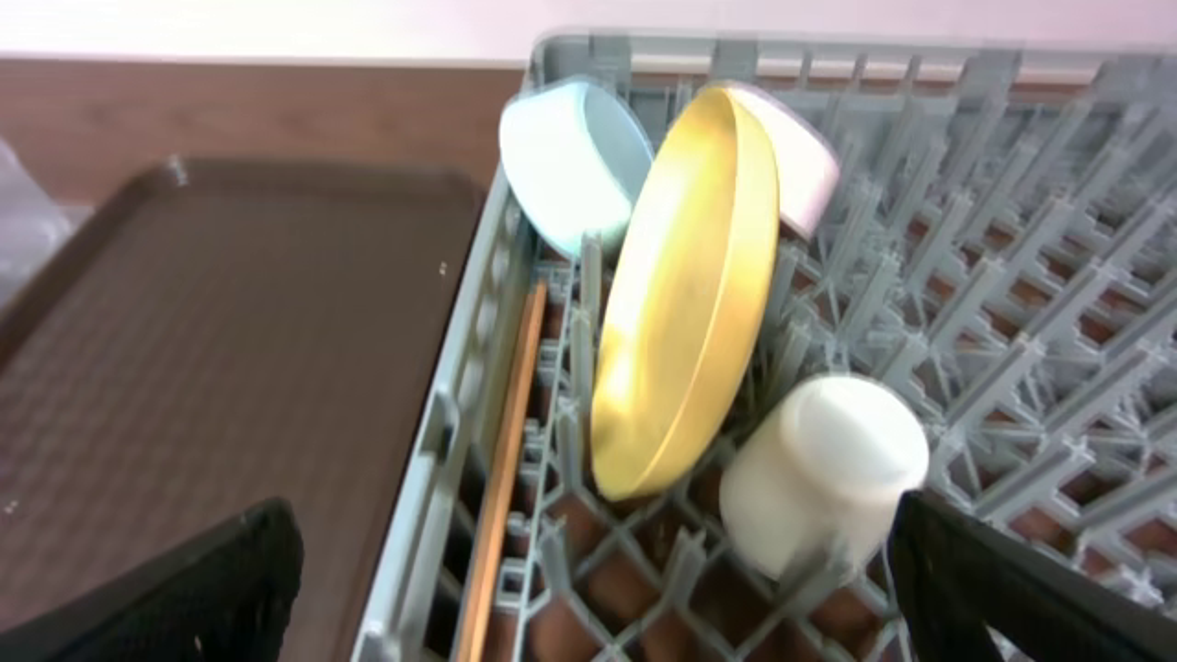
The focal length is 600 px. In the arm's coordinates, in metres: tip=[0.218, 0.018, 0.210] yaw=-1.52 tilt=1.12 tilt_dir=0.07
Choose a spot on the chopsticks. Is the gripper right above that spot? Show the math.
Chopsticks: at (506, 467)
Spot straight below the gripper: below the picture
Error right in the picture ≈ -0.047 m
Error up in the picture ≈ 0.110 m
Picture right, in the arm's axes = (cos(yaw), sin(yaw)) = (cos(-1.52), sin(-1.52)) = (0.051, -0.999)
Picture up, in the arm's axes = (-sin(yaw), cos(yaw)) = (0.999, 0.051)
Move = error right × picture right + error up × picture up = -0.047 × (0.051, -0.999) + 0.110 × (0.999, 0.051) = (0.107, 0.053) m
New position = tip + move = (0.218, 0.018) + (0.107, 0.053) = (0.325, 0.071) m
Length of the move = √(0.107² + 0.053²) = 0.119 m
Lined up (within 0.02 m)? 0.119 ≥ 0.02, so no
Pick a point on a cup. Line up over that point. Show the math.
Cup: at (821, 467)
Spot straight below the gripper: below the picture
Error right in the picture ≈ 0.087 m
Error up in the picture ≈ 0.070 m
Picture right, in the arm's axes = (cos(yaw), sin(yaw)) = (cos(-1.52), sin(-1.52)) = (0.051, -0.999)
Picture up, in the arm's axes = (-sin(yaw), cos(yaw)) = (0.999, 0.051)
Move = error right × picture right + error up × picture up = 0.087 × (0.051, -0.999) + 0.070 × (0.999, 0.051) = (0.074, -0.083) m
New position = tip + move = (0.218, 0.018) + (0.074, -0.083) = (0.292, -0.065) m
Length of the move = √(0.074² + (-0.083)²) = 0.111 m
Lined up before moving (within 0.02 m)? 0.111 ≥ 0.02, so no
